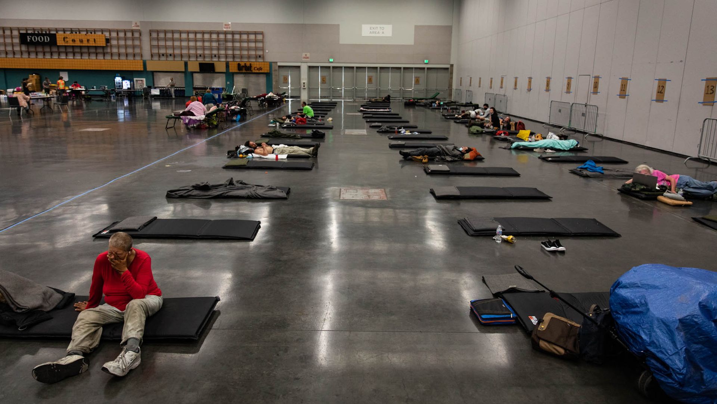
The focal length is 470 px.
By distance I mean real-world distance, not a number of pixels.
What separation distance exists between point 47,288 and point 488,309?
12.6ft

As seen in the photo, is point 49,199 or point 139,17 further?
point 139,17

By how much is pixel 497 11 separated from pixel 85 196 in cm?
2517

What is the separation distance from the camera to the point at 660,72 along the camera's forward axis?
1295 cm

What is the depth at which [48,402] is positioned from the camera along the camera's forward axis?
9.76 feet

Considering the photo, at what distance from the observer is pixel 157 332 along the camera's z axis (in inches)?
143

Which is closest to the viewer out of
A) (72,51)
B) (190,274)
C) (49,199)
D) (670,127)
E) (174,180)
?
(190,274)

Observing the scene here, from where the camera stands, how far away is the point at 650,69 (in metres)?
13.3

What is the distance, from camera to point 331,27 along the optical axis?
36281 mm

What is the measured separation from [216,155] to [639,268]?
1040 cm

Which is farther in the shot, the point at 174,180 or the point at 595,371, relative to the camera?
the point at 174,180

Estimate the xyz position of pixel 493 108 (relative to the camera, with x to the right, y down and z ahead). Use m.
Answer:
(5.44, -3.78, 18.94)

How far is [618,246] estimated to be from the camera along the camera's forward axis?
234 inches

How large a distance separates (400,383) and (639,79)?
1410 cm

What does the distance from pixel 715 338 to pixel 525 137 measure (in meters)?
13.5

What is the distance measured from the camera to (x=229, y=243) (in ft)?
19.2

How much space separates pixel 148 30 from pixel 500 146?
31466 mm

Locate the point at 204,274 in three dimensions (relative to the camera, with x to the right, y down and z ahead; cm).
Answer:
(-161, 76, 492)

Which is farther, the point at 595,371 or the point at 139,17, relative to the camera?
the point at 139,17

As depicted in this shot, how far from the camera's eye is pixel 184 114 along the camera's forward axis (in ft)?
54.9

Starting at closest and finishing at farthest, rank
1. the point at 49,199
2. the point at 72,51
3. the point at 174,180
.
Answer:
the point at 49,199
the point at 174,180
the point at 72,51

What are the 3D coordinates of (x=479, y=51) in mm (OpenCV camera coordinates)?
(7863, -9777, 30406)

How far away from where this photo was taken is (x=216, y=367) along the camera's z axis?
336cm
